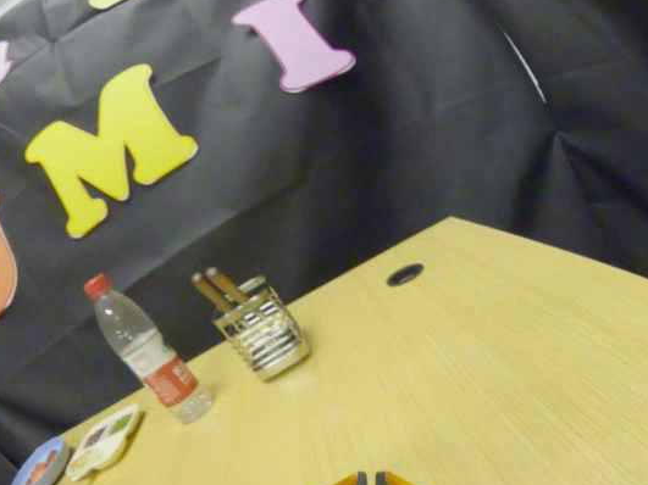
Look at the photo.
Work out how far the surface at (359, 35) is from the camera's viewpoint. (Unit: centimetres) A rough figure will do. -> About 76cm.
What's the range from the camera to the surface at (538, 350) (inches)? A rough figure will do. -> About 11in.
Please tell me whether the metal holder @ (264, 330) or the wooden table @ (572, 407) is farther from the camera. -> The metal holder.
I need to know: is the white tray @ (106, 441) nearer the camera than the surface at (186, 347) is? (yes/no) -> Yes.
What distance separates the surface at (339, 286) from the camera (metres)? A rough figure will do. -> About 0.71m.
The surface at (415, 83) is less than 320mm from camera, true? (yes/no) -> No.
